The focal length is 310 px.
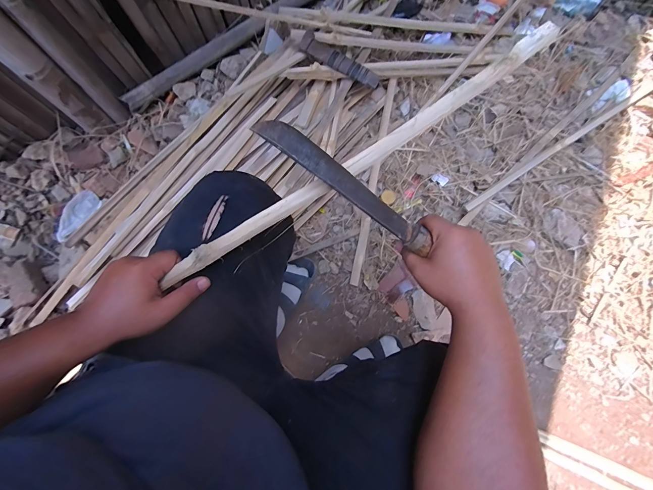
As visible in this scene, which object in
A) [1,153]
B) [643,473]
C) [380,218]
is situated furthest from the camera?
[1,153]

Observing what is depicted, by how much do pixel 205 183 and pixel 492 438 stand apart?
427mm

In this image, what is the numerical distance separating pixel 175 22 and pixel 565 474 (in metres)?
1.409

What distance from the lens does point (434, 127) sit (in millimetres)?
866

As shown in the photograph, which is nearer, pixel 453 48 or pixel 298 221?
pixel 298 221

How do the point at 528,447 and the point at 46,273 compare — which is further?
the point at 46,273

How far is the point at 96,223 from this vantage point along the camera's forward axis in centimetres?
74.6

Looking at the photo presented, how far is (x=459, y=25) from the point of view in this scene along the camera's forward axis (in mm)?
928

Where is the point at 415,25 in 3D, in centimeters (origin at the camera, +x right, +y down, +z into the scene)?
(26.9, -66.5, 92.6)

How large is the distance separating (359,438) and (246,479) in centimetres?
13.3

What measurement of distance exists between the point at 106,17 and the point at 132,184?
14.58 inches

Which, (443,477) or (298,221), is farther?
(298,221)

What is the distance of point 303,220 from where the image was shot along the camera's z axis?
0.805 meters

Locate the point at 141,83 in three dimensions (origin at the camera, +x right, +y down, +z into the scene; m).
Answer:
(-0.493, -0.431, 0.814)

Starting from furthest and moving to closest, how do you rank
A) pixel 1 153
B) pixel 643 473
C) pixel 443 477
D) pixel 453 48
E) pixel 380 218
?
pixel 453 48 > pixel 1 153 > pixel 643 473 > pixel 380 218 > pixel 443 477

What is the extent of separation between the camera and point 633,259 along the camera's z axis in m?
0.748

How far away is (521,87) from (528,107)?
0.069 metres

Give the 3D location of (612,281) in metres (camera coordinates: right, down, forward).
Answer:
(0.700, 0.088, 0.746)

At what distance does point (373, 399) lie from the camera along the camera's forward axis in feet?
1.233

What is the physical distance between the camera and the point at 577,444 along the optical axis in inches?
27.08

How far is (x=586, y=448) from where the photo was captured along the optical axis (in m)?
0.688

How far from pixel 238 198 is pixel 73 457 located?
0.962 ft

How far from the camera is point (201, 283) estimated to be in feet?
1.244
